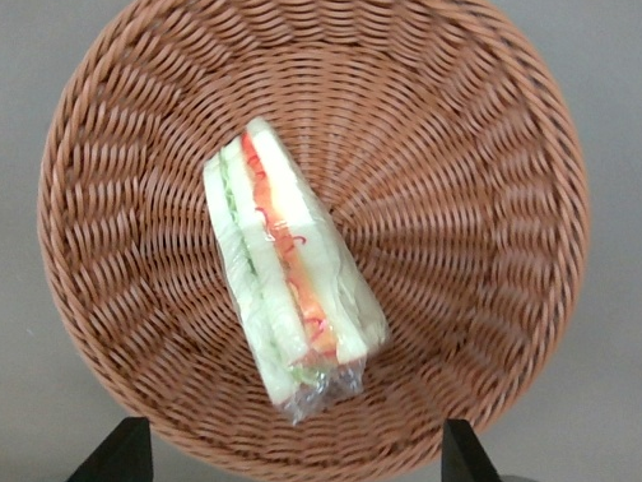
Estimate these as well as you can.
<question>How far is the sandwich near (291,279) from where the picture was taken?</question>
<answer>8.8 in</answer>
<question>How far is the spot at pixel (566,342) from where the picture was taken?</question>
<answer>12.5 in</answer>
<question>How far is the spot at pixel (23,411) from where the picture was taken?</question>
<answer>13.8 in</answer>
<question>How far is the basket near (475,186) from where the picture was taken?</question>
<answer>11.5 in</answer>
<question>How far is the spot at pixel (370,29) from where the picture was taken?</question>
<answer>10.7 in</answer>
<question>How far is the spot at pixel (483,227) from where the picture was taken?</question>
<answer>11.7 in</answer>
